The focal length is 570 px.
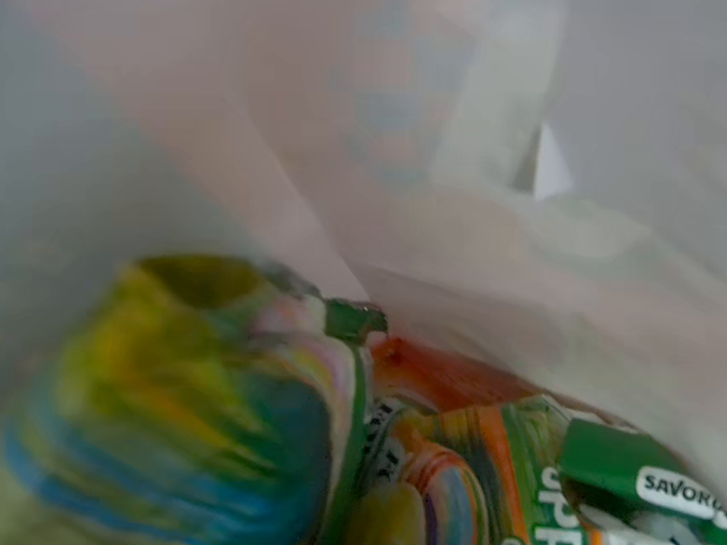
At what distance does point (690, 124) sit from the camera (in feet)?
0.191

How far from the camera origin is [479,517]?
0.118 meters

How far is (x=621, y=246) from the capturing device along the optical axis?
3.26 inches

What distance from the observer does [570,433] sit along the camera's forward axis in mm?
129

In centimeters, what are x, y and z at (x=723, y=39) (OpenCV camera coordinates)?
(3.3, -2.0, 5.0)

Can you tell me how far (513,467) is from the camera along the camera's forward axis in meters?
0.124

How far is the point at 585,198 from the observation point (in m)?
0.078

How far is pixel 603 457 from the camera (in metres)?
0.124

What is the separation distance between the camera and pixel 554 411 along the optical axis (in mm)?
138

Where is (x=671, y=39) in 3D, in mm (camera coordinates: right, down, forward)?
(30, -21, 53)

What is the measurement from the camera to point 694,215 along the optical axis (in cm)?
6.9
